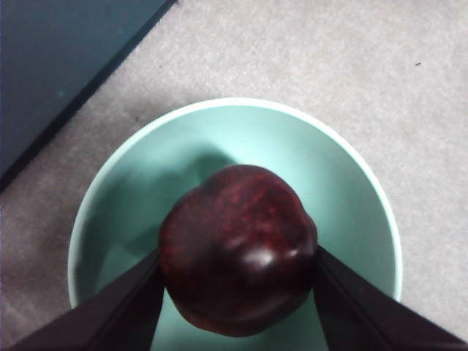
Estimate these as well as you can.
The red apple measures 4.8 cm across.
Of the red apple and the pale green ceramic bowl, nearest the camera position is the red apple.
